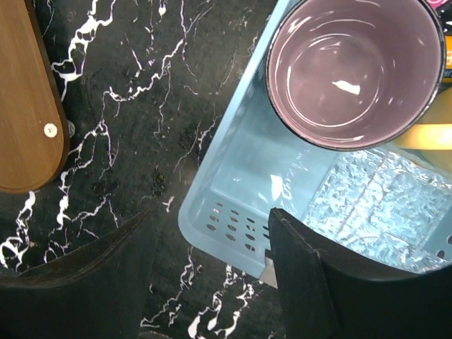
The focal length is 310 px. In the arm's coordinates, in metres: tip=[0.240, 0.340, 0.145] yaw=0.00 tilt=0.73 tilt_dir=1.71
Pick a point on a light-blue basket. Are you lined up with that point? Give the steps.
Light-blue basket: at (253, 178)
Going straight down, the gripper lands at: (230, 175)
Error right in the image ≈ 0.020 m
Error up in the image ≈ -0.004 m
Image right, in the arm's axes = (cos(yaw), sin(yaw)) = (cos(0.00), sin(0.00)) = (1.000, 0.000)
Image up, in the arm's axes = (-sin(yaw), cos(yaw)) = (0.000, 1.000)
Move = error right × image right + error up × image up = 0.020 × (1.000, 0.000) + (-0.004) × (0.000, 1.000) = (0.020, -0.004) m
Target = tip + move = (0.240, 0.340) + (0.020, -0.004) = (0.260, 0.336) m
Length of the move = √(0.020² + (-0.004)²) = 0.02040 m
Lined up (within 0.02 m)? 0.02040 ≥ 0.02, so no
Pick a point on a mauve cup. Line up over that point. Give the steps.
Mauve cup: at (356, 57)
Going straight down, the gripper lands at: (230, 175)
Error right in the image ≈ 0.095 m
Error up in the image ≈ 0.093 m
Image right, in the arm's axes = (cos(yaw), sin(yaw)) = (cos(0.00), sin(0.00)) = (1.000, 0.000)
Image up, in the arm's axes = (-sin(yaw), cos(yaw)) = (0.000, 1.000)
Move = error right × image right + error up × image up = 0.095 × (1.000, 0.000) + 0.093 × (0.000, 1.000) = (0.095, 0.093) m
Target = tip + move = (0.240, 0.340) + (0.095, 0.093) = (0.335, 0.433) m
Length of the move = √(0.095² + 0.093²) = 0.133 m
Lined up to begin with (within 0.02 m)? 0.133 ≥ 0.02, so no
